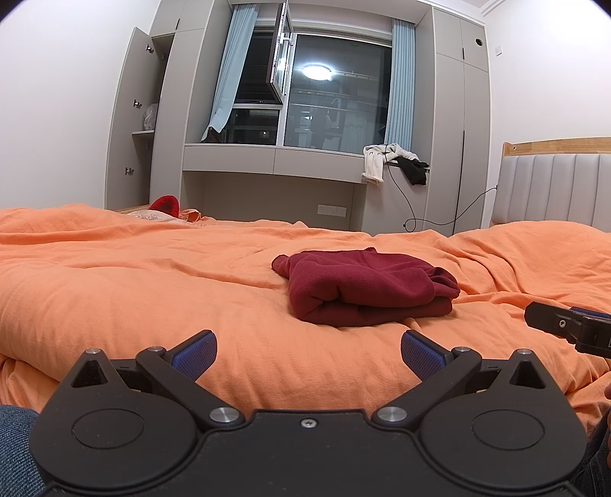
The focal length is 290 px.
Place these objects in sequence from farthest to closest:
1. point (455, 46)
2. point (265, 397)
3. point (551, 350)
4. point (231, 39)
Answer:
point (231, 39), point (455, 46), point (551, 350), point (265, 397)

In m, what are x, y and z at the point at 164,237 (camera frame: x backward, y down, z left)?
(-0.591, -0.064, 0.342)

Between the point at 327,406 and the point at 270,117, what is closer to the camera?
the point at 327,406

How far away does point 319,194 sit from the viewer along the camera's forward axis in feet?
7.93

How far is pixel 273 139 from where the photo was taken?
2484mm

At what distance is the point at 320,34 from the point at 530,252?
2.76 metres

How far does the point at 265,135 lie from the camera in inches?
97.76

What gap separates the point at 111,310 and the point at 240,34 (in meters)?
2.75

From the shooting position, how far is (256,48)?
2.15 meters

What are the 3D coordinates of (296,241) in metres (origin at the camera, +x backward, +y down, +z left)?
(-0.710, -0.061, 0.042)

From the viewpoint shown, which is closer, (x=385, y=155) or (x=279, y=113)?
(x=385, y=155)

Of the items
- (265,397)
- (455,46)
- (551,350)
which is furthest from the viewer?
(455,46)

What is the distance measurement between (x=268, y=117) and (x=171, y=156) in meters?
1.07

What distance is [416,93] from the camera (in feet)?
6.78

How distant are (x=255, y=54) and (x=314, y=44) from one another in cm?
60.3

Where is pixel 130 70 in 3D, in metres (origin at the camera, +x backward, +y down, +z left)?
(-1.463, -1.496, 1.398)

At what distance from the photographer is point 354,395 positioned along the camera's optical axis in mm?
199

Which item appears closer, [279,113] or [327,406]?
[327,406]

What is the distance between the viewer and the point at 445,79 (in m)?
1.71

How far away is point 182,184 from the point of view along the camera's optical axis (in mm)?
1884

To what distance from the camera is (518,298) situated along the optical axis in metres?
0.42

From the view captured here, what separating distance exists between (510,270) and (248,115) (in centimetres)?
260.6

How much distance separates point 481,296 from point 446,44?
7.637ft
